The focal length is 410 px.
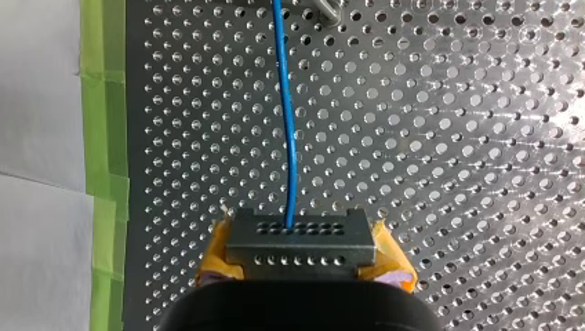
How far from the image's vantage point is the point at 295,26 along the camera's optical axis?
0.35m

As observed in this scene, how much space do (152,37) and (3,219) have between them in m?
0.29

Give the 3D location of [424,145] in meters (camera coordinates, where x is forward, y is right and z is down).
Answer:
(0.343, 0.107, -0.026)

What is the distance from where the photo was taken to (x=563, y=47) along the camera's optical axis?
0.31 meters

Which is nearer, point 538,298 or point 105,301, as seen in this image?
point 538,298

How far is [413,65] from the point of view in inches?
13.13

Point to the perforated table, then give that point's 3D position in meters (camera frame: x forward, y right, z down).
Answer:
(449, 138), at (0.337, 0.125, -0.031)

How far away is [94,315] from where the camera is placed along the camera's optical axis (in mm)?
465

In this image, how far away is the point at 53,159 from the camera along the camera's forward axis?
440 mm

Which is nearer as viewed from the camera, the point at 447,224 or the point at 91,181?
the point at 447,224

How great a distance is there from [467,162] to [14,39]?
17.91 inches

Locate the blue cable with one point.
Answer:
[289, 130]

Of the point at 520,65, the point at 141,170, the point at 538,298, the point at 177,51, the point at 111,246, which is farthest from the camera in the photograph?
the point at 111,246

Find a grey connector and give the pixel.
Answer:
(301, 235)

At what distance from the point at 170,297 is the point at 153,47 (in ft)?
0.82

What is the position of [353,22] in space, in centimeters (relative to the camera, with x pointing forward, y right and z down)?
(33.9, 4.9, -12.6)

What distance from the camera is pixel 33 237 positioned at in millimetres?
475

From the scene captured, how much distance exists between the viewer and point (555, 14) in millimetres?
303

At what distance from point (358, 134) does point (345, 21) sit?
93 millimetres

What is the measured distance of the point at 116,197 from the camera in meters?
0.43
